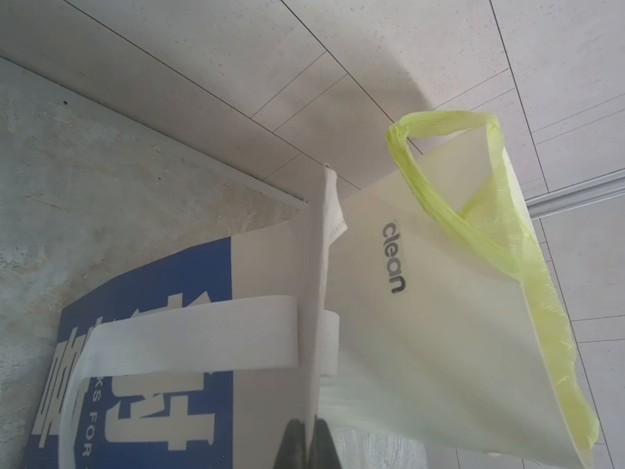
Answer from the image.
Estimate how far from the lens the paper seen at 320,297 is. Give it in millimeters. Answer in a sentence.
The camera's distance to the paper seen at 320,297 comes out to 102 mm.
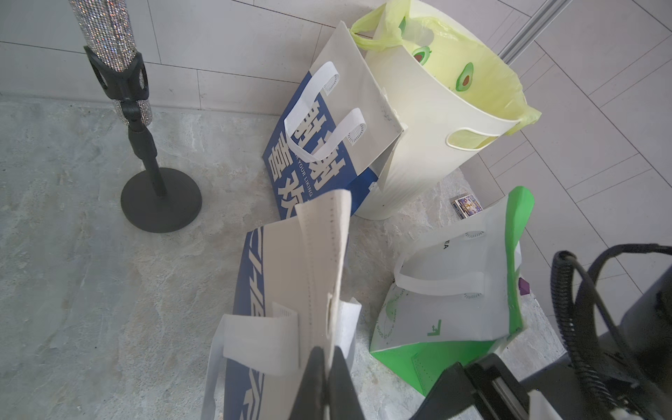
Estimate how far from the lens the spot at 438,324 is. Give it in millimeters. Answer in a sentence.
The camera's distance to the spot at 438,324 comes out to 277 mm.
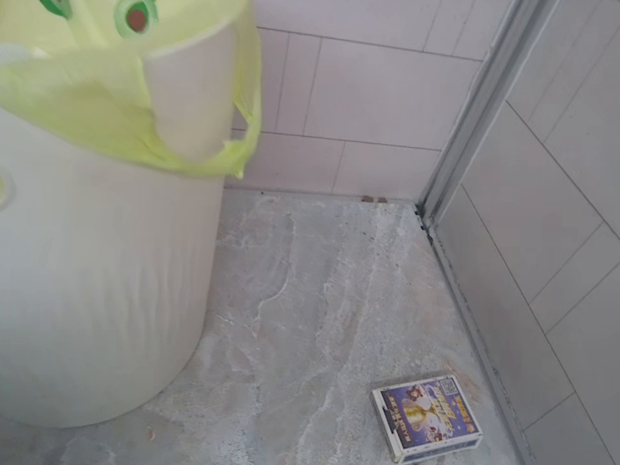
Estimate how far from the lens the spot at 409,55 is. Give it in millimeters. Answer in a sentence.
The camera's distance to the spot at 409,55 comes out to 531 mm.
